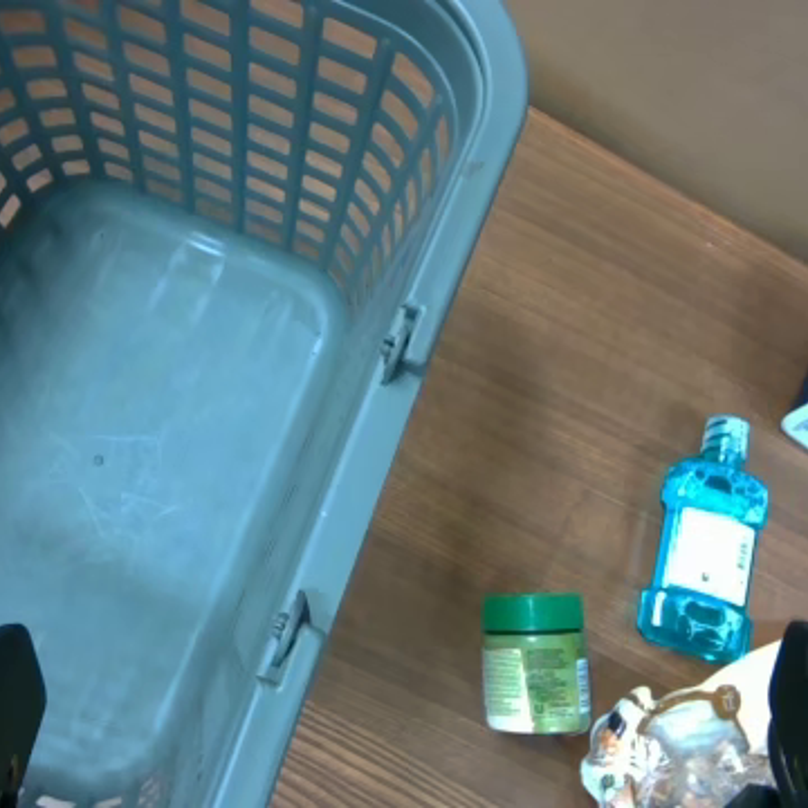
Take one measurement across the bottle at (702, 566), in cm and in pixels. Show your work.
Physical size ≈ 17.3 cm
Endpoints: (690, 654), (724, 417)
Apparent size = √((724 - 690)² + (654 - 417)²) = 239 px
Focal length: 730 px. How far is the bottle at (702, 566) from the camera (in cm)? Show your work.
Depth = focal length × physical size / apparent size = 730 × 17.3 / 239 = 52.8 cm
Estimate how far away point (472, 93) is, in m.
0.285
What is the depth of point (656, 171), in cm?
63.6
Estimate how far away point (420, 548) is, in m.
0.510
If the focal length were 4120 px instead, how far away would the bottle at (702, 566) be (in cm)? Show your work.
Depth = focal length × physical size / apparent size = 4120 × 17.3 / 239 = 298.2 cm
